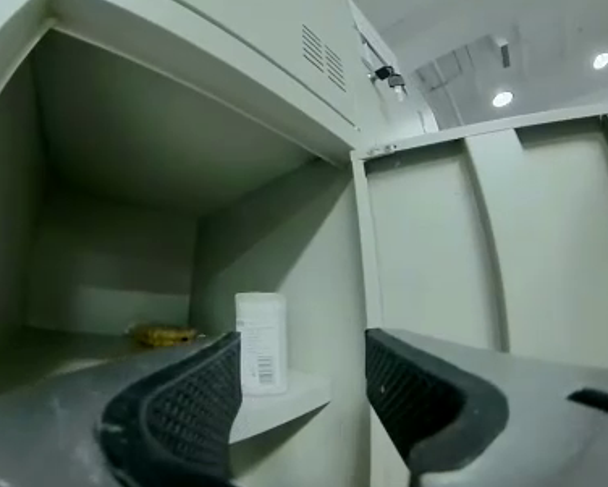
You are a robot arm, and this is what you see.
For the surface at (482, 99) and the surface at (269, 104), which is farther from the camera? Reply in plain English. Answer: The surface at (482, 99) is further.
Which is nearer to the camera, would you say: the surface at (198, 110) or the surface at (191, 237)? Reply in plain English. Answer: The surface at (198, 110), it seems.
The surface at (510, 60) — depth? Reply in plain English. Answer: 109.8 inches from the camera.
